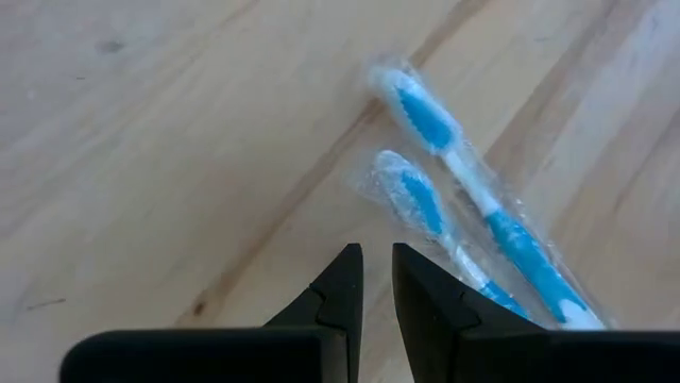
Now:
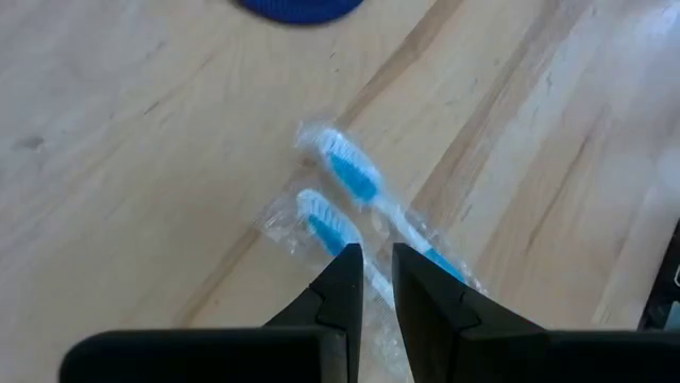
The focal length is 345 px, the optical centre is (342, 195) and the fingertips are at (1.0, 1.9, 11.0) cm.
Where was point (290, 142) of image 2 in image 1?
[355, 83]
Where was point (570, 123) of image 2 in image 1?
[675, 71]
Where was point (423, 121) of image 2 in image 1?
[508, 59]
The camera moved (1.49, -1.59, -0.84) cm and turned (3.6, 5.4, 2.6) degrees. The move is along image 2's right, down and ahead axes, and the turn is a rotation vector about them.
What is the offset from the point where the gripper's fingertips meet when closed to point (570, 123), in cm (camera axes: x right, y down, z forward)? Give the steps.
In image 1: (675, 71)
Lens distortion: small
Corrected for the turn = (675, 71) rotated by (-3.6, -5.4, -2.6) degrees = (607, 91)
Parallax in x = 607 - 570 = 37 px
Pixels from centre = 607 - 342 = 265 px
Depth = (focal length · move right - pixels from centre · move ahead) / parallax = (345 · 1.49 - 265 · (-0.84)) / 37 = (514.05 - (-222.6)) / 37 = 736.65 / 37 = 19.9 cm
Right of the camera ≈ 13.3 cm
Down from the camera ≈ -4.1 cm
Offset = (right, down, depth) - fingertips = (13.3, -4.1, 19.9) - (1.0, 1.9, 11.0) = (12.3, -6.0, 8.9) cm
Would closing now pinch that exact spot? no
